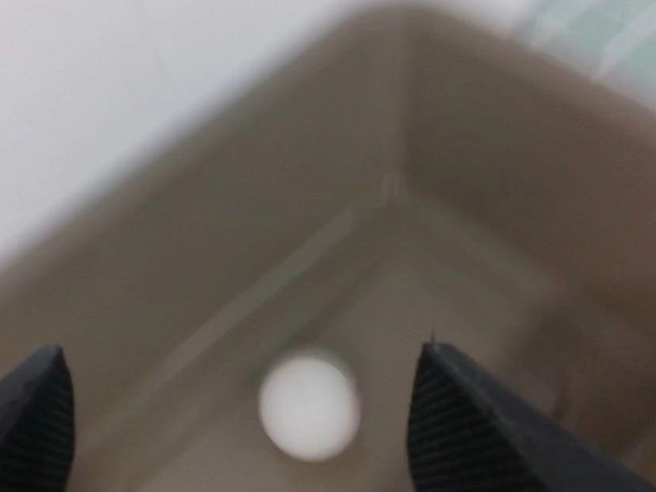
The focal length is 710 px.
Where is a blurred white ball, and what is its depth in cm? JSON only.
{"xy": [308, 405], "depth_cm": 27.8}
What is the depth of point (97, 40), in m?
0.24
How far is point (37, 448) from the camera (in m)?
0.10
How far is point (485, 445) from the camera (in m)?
0.09
